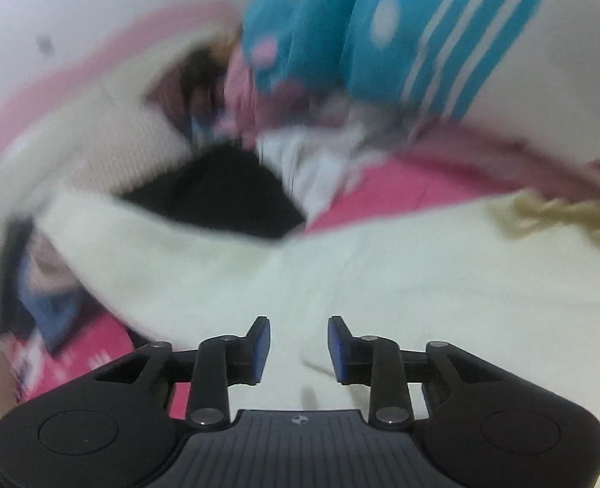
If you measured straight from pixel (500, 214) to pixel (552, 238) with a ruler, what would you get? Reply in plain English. I get 2.1 inches.
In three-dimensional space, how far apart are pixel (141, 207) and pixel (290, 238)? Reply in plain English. Just about 7.4 inches.
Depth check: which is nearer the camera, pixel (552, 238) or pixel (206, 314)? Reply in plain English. Pixel (552, 238), by the look of it.
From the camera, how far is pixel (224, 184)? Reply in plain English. 14.5 inches or so.
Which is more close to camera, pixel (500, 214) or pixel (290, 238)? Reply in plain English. pixel (500, 214)
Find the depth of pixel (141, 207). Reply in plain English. The depth is 14.0 inches.
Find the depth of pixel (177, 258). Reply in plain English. I'd say 13.4 inches.
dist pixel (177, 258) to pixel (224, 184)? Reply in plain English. I'd say 4.1 inches.
